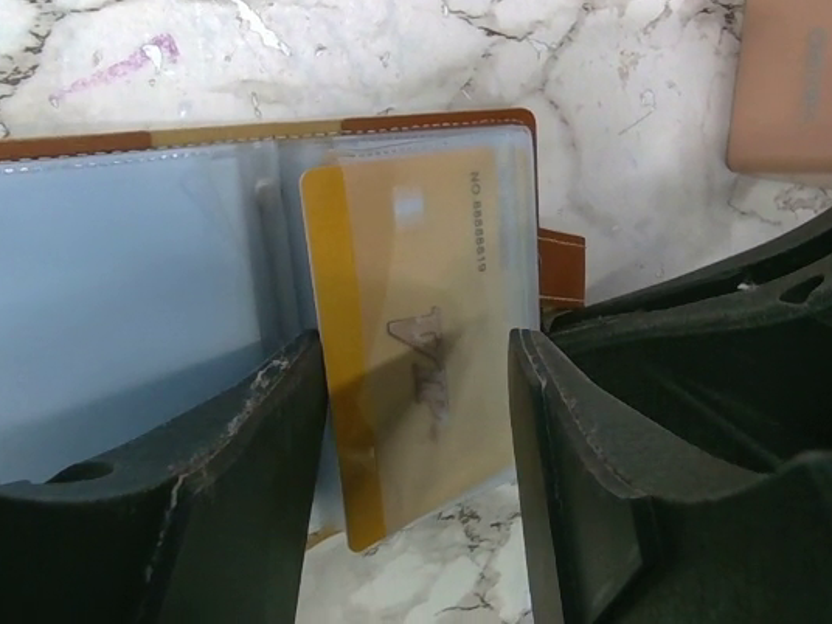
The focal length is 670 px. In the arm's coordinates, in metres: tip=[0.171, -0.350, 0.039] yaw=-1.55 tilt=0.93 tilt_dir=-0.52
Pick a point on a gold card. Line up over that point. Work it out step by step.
Gold card: pixel (401, 213)
Going straight down, the gripper lands at: (410, 339)
Error right in the image ≈ -0.001 m
Error up in the image ≈ 0.028 m
Image right, in the arm's axes = (cos(yaw), sin(yaw)) = (cos(-1.55), sin(-1.55)) = (0.021, -1.000)
Image up, in the arm's axes = (-sin(yaw), cos(yaw)) = (1.000, 0.021)
Move = error right × image right + error up × image up = -0.001 × (0.021, -1.000) + 0.028 × (1.000, 0.021) = (0.028, 0.002) m
Target = tip + move = (0.171, -0.350) + (0.028, 0.002) = (0.199, -0.348) m
Length of the move = √(0.028² + 0.002²) = 0.028 m
Lined up already (within 0.02 m)? 0.028 ≥ 0.02, so no
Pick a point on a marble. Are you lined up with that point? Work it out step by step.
Marble: pixel (20, 6)
Going straight down, the gripper lands at: (410, 339)
Error right in the image ≈ -0.071 m
Error up in the image ≈ 0.067 m
Image right, in the arm's axes = (cos(yaw), sin(yaw)) = (cos(-1.55), sin(-1.55)) = (0.021, -1.000)
Image up, in the arm's axes = (-sin(yaw), cos(yaw)) = (1.000, 0.021)
Move = error right × image right + error up × image up = -0.071 × (0.021, -1.000) + 0.067 × (1.000, 0.021) = (0.066, 0.072) m
Target = tip + move = (0.171, -0.350) + (0.066, 0.072) = (0.237, -0.278) m
Length of the move = √(0.066² + 0.072²) = 0.098 m
Lined up (within 0.02 m)? 0.098 ≥ 0.02, so no
